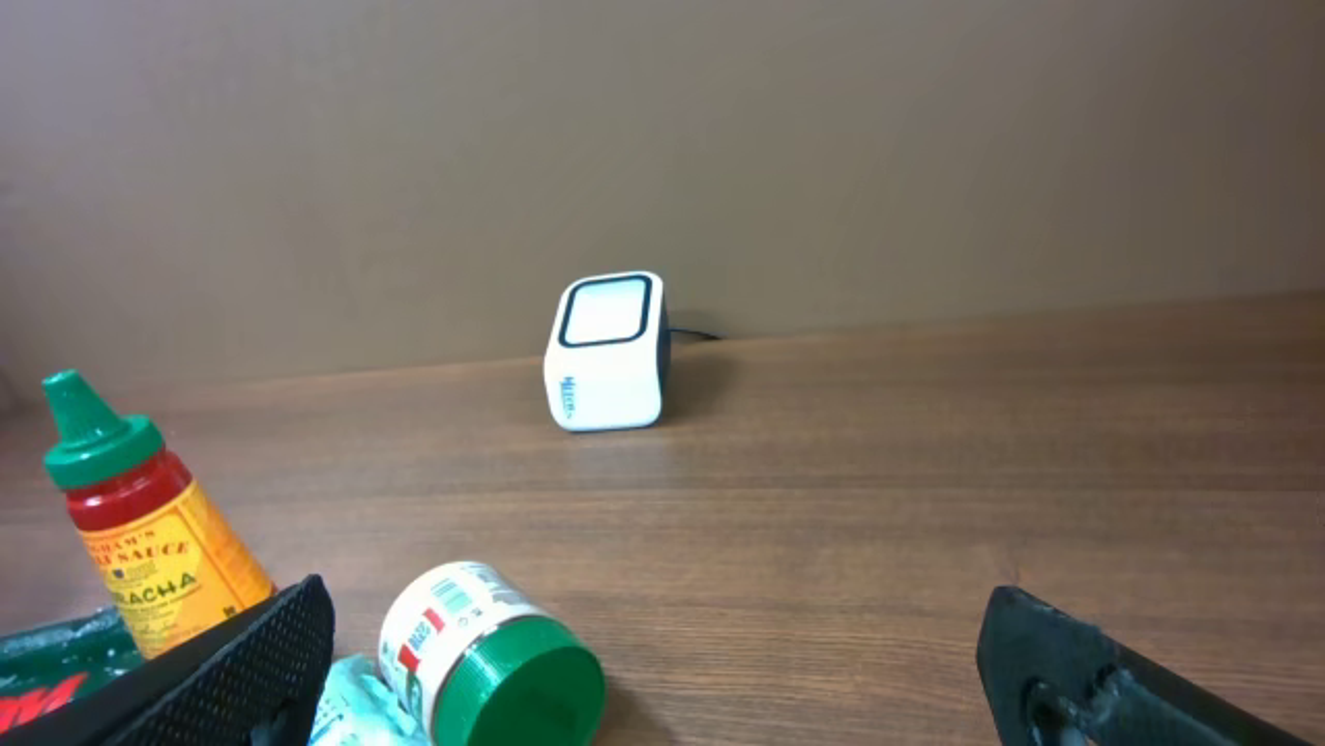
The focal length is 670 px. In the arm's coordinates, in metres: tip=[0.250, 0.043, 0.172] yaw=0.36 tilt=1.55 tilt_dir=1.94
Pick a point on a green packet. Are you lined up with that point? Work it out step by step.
Green packet: at (63, 660)
Where the gripper would land if it went straight down: below the picture
Error right in the picture ≈ -0.355 m
Error up in the picture ≈ 0.184 m
Picture right, in the arm's axes = (cos(yaw), sin(yaw)) = (cos(0.36), sin(0.36)) = (0.936, 0.352)
Picture up, in the arm's axes = (-sin(yaw), cos(yaw)) = (-0.352, 0.936)
Move = error right × picture right + error up × picture up = -0.355 × (0.936, 0.352) + 0.184 × (-0.352, 0.936) = (-0.397, 0.047) m
Target = tip + move = (0.250, 0.043) + (-0.397, 0.047) = (-0.147, 0.090) m
Length of the move = √((-0.397)² + 0.047²) = 0.400 m
Lined up (within 0.02 m)? 0.400 ≥ 0.02, so no
